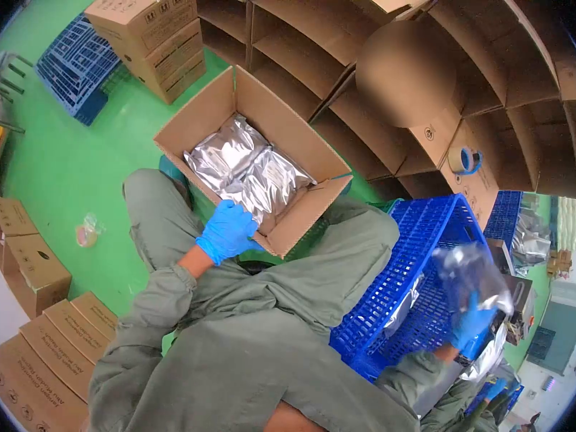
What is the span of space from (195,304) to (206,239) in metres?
0.15

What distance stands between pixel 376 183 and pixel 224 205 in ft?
2.80

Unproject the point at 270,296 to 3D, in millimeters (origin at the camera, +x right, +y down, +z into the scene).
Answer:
(-38, 176, 464)

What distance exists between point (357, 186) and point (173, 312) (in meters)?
0.92

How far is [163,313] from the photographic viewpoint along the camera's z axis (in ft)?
1.02

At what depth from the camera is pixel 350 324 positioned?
1.797ft

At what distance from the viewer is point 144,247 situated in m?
0.37

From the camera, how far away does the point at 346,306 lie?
48.4 centimetres

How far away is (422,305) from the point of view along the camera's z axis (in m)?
0.73

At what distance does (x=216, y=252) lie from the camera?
1.307 feet

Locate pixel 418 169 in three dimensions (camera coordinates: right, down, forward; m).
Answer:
(0.440, -0.156, 0.642)

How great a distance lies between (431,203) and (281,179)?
1.604 ft

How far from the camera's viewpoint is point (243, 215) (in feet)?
1.41

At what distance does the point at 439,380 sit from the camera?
289mm

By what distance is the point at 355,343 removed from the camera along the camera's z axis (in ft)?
1.55

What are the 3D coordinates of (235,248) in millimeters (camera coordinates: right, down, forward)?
(-102, 63, 417)
